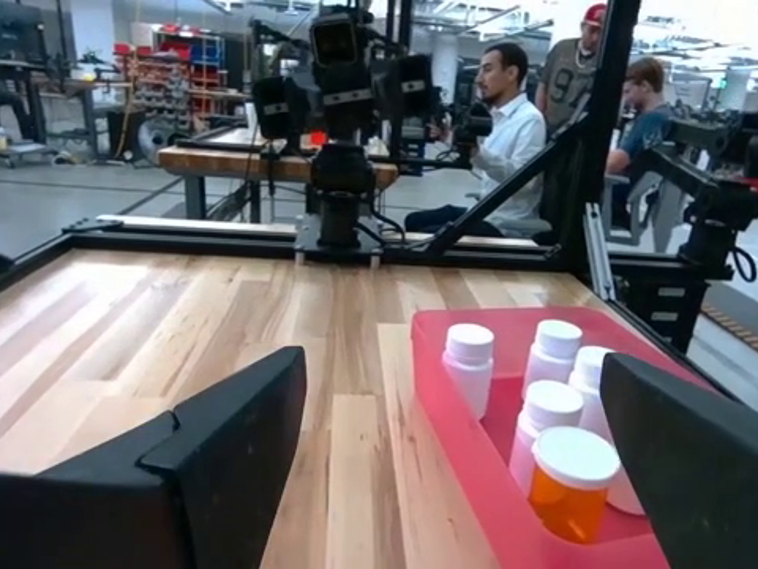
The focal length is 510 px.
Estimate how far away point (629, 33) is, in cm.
68.5
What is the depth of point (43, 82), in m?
4.39
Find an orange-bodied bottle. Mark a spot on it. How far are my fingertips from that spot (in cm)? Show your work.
Where the fingertips would meet: pixel (463, 379), depth ≈ 11.0 cm
Orange-bodied bottle: pixel (575, 455), depth ≈ 28.4 cm
Ahead = object depth − fingertip depth = 28.4 − 11.0 = 17.4 cm
Right of the fingertips ≈ 7.9 cm
Down from the fingertips ≈ 7.3 cm
Straight-line distance = √(ahead² + right² + down²) = √(17.4² + 7.9² + 7.3²) = 20.5 cm
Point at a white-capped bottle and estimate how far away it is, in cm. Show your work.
Position in the image: (558, 334)
Opposite edges: (529, 354), (572, 367)
Size in the image = √((572 − 529)² + (367 − 354)²) = 45 px
Actual size ≈ 3.5 cm
Distance from the camera = focal length × actual size / size in the image = 510 × 3.5 / 45 = 39.7 cm
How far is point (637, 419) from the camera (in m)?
0.09
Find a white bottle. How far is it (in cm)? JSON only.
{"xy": [555, 402], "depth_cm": 32.6}
